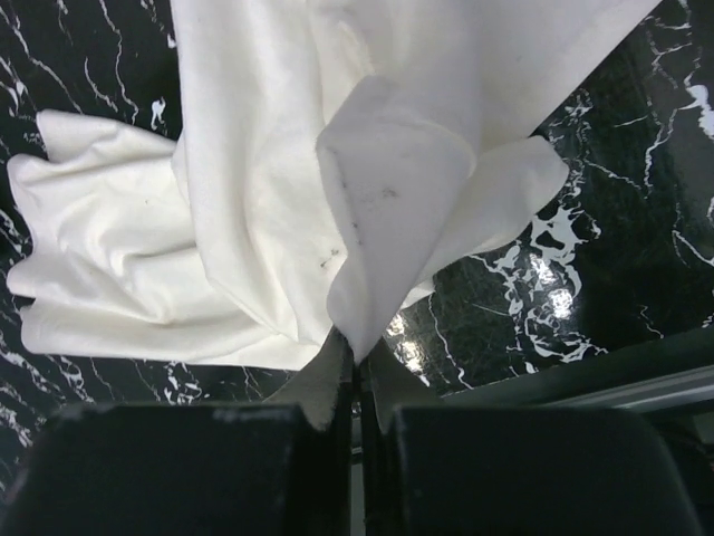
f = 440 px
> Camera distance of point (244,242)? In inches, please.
It's about 11.2 inches away.
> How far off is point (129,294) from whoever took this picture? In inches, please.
14.1 inches from the camera.
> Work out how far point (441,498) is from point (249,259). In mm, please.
Roughly 271 millimeters.
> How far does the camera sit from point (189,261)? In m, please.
The depth is 0.332 meters.
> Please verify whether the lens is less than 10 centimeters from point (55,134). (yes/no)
no
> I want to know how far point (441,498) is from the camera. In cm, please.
Depth: 3.0 centimeters.
